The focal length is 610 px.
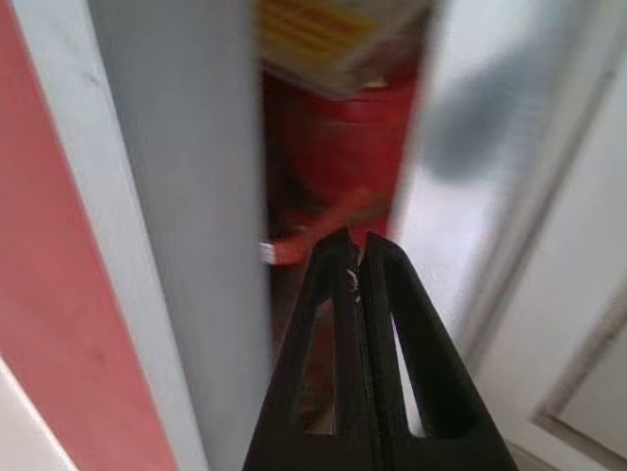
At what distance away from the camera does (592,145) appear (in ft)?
2.642

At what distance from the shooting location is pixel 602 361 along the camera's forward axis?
102.1cm

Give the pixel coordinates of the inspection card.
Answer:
(320, 21)

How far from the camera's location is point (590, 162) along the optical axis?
821mm

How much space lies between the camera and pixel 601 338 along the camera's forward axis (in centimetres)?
98.9

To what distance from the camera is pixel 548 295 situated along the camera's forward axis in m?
0.983

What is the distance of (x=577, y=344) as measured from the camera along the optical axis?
1.016m

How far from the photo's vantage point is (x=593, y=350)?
1.008m

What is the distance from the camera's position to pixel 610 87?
742 millimetres
